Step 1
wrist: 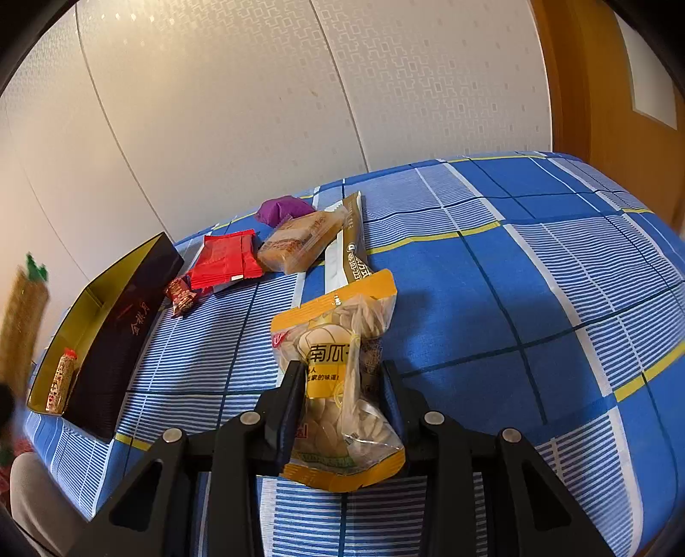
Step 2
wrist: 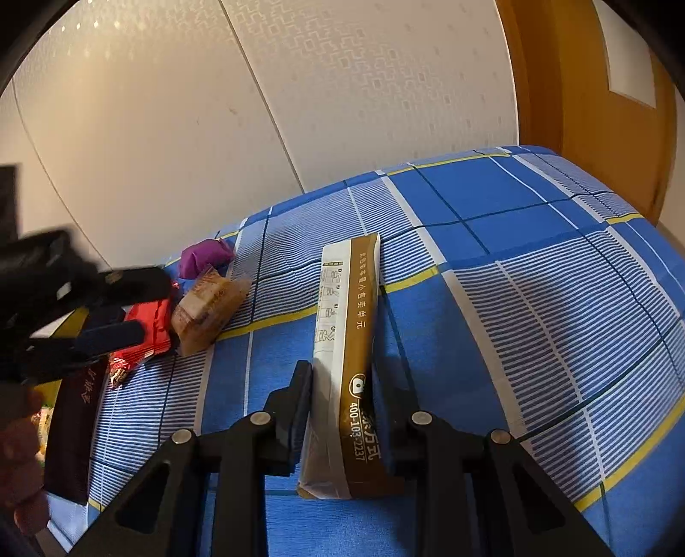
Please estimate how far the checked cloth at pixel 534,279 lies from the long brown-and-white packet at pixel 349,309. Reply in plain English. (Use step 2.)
The distance is about 12.1 cm.
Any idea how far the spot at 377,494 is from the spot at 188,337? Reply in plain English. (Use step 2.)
I get 15.9 cm.
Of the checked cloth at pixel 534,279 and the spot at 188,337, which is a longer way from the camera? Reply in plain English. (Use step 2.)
The spot at 188,337 is further.
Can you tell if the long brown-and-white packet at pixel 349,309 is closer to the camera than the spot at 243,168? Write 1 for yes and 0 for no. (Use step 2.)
1
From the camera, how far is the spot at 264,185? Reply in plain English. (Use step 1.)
It's about 38.7 cm away.
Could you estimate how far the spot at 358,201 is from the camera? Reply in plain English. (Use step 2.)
24.7 cm.
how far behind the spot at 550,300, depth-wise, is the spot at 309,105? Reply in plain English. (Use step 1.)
The spot at 309,105 sits 17.7 cm further back.
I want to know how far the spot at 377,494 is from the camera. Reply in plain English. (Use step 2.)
I'd estimate 8.6 cm.
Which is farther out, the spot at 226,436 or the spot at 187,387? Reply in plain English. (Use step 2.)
I think the spot at 187,387.
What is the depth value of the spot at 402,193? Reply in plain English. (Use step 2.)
23.4 cm, roughly.
